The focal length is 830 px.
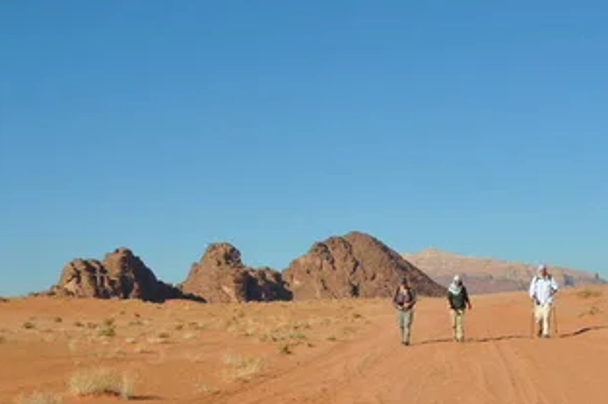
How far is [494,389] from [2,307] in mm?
40988

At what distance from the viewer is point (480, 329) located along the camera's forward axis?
30.1 meters

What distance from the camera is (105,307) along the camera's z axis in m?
54.3

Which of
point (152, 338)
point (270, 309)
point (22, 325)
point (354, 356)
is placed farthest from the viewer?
point (270, 309)

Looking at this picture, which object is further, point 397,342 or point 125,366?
point 397,342

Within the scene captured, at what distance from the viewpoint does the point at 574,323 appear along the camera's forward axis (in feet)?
97.0

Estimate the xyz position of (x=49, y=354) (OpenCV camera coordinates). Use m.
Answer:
(-7.06, 4.29, 23.53)

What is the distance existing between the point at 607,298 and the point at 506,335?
2334 centimetres

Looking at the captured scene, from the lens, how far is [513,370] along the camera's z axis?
52.4 feet

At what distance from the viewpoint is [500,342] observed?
22.5 meters

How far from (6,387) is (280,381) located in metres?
5.40

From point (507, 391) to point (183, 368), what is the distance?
9.64m

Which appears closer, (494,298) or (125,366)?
(125,366)

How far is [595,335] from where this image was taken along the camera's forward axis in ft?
73.3

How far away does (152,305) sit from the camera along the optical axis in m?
56.8

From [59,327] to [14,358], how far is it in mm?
16363

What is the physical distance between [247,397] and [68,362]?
25.9 ft

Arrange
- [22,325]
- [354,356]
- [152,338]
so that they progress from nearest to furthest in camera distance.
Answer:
[354,356], [152,338], [22,325]

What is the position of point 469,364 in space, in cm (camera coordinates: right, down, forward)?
(359, 353, 1761)

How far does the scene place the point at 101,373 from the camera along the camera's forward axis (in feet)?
51.3

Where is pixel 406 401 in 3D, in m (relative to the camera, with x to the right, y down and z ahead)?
(1.68, 3.25, 13.23)

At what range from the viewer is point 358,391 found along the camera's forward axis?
48.7ft
